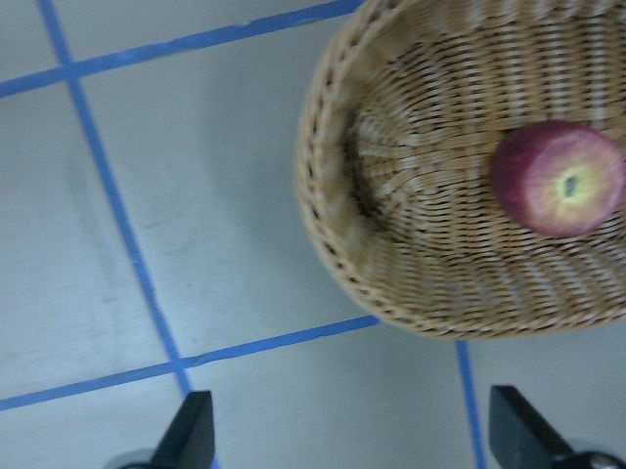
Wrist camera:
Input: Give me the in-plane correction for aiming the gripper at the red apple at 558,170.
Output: 5.2 inches right, 3.3 inches up
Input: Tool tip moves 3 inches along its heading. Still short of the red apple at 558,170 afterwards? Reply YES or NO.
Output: YES
